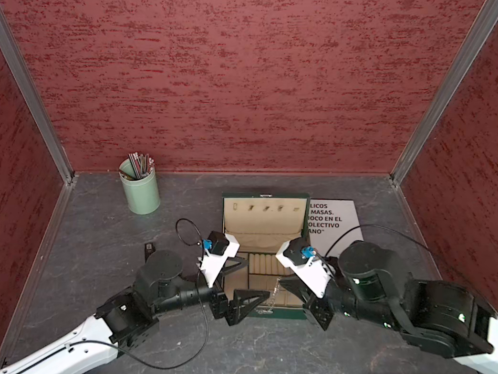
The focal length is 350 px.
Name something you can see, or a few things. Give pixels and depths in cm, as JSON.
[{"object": "mint green pencil cup", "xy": [142, 195], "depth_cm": 105.7}]
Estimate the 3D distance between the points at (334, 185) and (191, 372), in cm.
77.1
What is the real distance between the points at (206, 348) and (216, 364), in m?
0.045
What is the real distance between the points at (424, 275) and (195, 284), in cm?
73.0
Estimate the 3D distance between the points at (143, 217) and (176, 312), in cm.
34.5
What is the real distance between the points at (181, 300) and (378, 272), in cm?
31.6
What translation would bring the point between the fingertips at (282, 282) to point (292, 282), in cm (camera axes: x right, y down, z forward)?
0.9, -1.0, -4.2
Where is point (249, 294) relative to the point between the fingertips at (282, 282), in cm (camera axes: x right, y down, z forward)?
-6.2, 1.3, -3.8
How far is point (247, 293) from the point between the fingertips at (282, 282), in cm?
7.5
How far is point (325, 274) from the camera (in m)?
0.509
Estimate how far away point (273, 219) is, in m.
0.937
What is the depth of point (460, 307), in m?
0.410
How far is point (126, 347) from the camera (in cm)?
53.8
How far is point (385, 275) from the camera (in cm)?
40.9
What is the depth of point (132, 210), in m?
1.123
